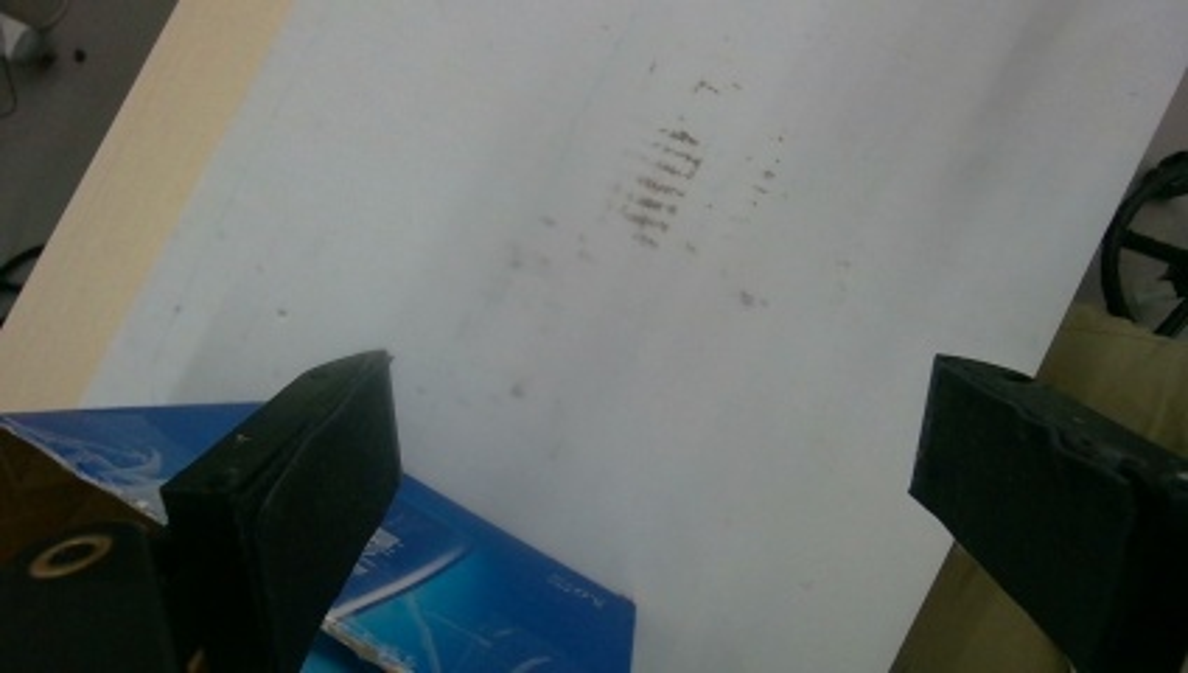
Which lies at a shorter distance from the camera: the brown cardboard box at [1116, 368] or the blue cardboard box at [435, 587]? the blue cardboard box
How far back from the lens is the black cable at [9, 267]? roughly 112.6 cm
